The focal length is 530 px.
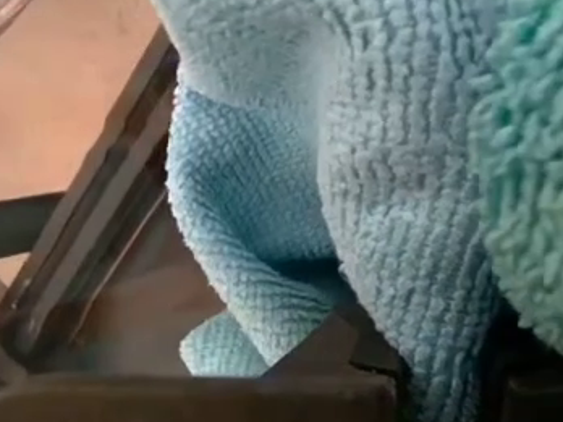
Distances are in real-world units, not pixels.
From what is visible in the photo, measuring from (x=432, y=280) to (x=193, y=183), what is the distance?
4.7 centimetres

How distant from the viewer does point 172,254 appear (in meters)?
0.190

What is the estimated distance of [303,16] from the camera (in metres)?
0.071

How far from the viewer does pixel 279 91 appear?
83mm

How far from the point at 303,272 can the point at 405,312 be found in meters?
0.033

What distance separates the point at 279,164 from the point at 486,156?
0.132ft

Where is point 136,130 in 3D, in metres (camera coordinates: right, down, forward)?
(-0.046, -0.027, 0.179)

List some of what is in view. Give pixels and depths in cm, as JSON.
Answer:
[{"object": "soft teal microfiber towel", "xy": [379, 164], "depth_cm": 6.7}]

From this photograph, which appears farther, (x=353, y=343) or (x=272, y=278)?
(x=272, y=278)

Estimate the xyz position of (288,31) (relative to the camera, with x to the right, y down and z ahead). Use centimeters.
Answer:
(0.1, -2.5, 7.4)

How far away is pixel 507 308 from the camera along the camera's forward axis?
0.212 ft

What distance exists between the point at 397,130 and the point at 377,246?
0.051 feet

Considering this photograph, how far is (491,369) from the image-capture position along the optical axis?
0.061 meters

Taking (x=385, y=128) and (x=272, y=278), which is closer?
(x=385, y=128)

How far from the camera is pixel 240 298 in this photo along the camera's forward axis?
0.095 m

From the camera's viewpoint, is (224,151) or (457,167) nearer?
(457,167)

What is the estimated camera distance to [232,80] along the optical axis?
0.085 metres

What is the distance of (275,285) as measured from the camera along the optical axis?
0.094m
